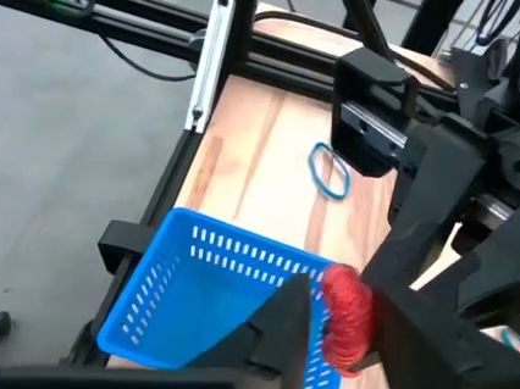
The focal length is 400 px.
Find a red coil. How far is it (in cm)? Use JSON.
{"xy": [346, 292], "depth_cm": 10.0}
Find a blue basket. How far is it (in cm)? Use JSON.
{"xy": [213, 268], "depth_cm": 33.6}
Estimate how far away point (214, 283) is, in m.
0.335
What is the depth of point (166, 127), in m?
1.494
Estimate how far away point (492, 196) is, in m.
0.151
